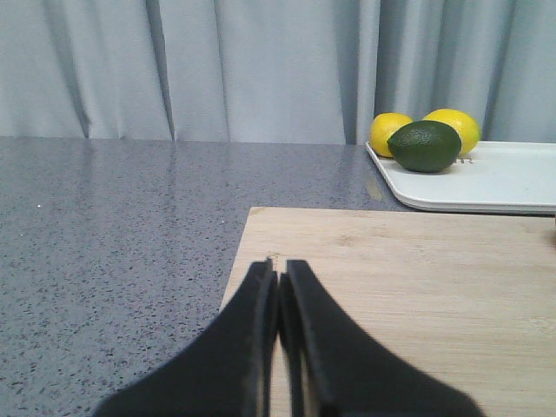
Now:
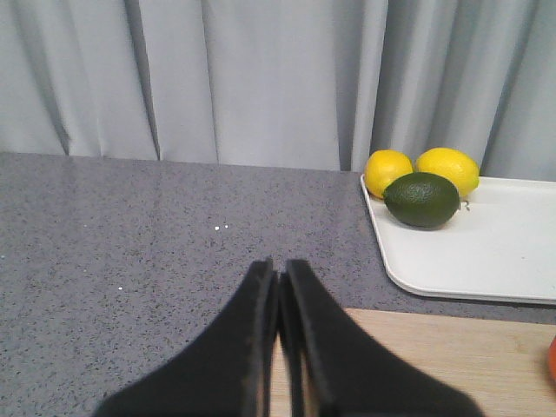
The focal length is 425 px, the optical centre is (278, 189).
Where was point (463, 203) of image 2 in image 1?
[466, 159]
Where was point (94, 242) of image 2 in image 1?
[116, 187]
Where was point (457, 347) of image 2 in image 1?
[467, 231]
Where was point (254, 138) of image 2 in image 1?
[263, 116]
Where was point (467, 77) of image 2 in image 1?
[459, 51]
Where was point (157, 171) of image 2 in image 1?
[172, 150]
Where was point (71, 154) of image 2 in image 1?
[91, 136]
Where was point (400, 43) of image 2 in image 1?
[393, 21]
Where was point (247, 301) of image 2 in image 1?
on the gripper
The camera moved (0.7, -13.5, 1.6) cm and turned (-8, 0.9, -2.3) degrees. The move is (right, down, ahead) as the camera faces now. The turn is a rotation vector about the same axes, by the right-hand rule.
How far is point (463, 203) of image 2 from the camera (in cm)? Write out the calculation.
Match in image 1: (466, 159)
Lens distortion: small
With the camera's turn undone = (466, 159) rotated by (8, -0.9, 2.3) degrees = (464, 106)
Disparity in y = 106 - 203 = -97 px
Pixels from centre = 106 - 189 = -83 px
Depth = (focal length · move down - pixels from centre · move ahead) / disparity = (425 · (-13.5) - (-83) · 1.6) / (-97) = (-5737.5 - (-132.8)) / (-97) = -5604.7 / (-97) = 57.8 cm
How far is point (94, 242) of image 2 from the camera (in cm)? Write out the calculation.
Match in image 1: (116, 187)
Lens distortion: small
With the camera's turn undone = (116, 187) rotated by (8, -0.9, 2.3) degrees = (108, 120)
Disparity in y = 120 - 242 = -122 px
Pixels from centre = 120 - 189 = -69 px
Depth = (focal length · move down - pixels from centre · move ahead) / disparity = (425 · (-13.5) - (-69) · 1.6) / (-122) = (-5737.5 - (-110.4)) / (-122) = -5627.1 / (-122) = 46.1 cm
